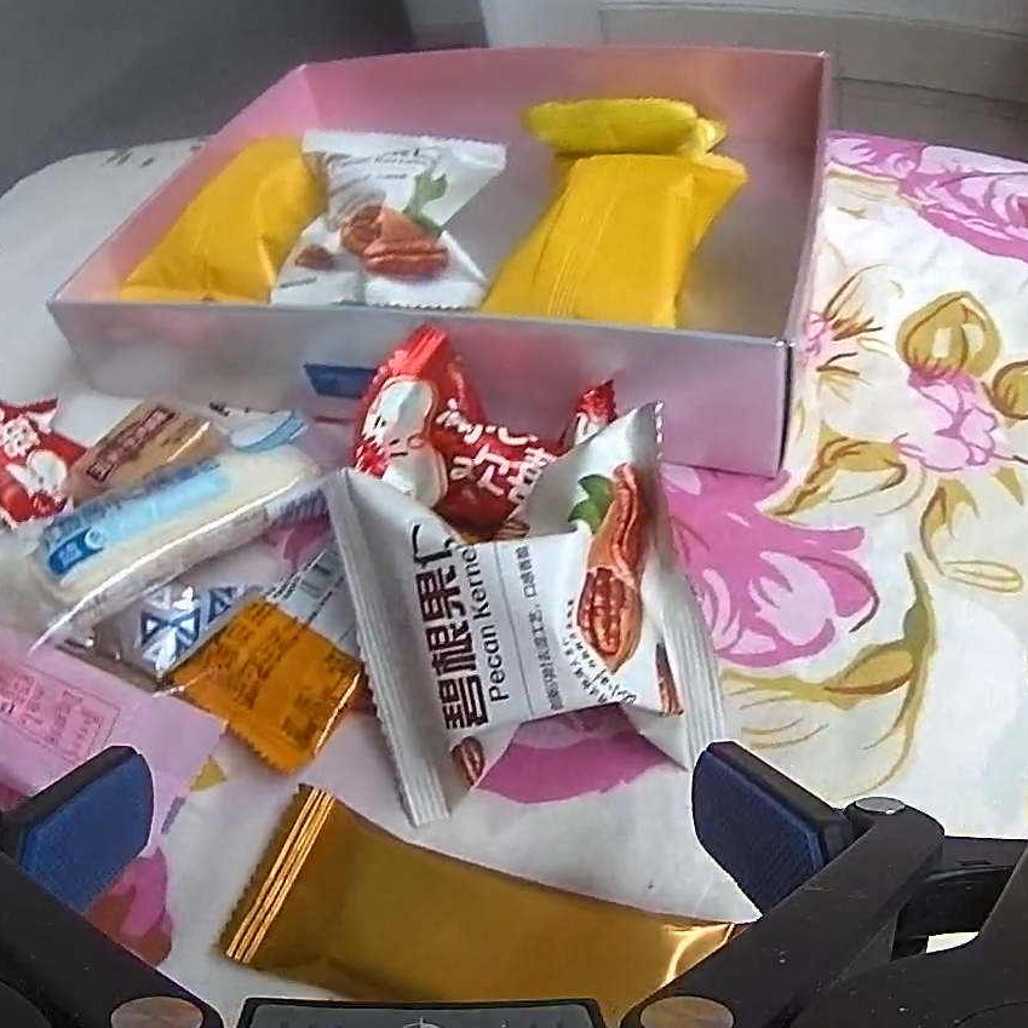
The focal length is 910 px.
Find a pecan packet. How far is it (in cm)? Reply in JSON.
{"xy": [480, 638], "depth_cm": 17.0}
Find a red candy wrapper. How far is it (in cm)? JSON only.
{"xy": [9, 452], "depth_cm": 27.7}
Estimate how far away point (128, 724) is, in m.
0.199
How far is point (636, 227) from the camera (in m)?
0.252
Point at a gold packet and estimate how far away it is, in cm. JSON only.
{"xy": [351, 911], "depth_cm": 17.3}
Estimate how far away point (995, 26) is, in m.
0.847
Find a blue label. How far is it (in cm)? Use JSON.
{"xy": [332, 380], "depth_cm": 26.6}
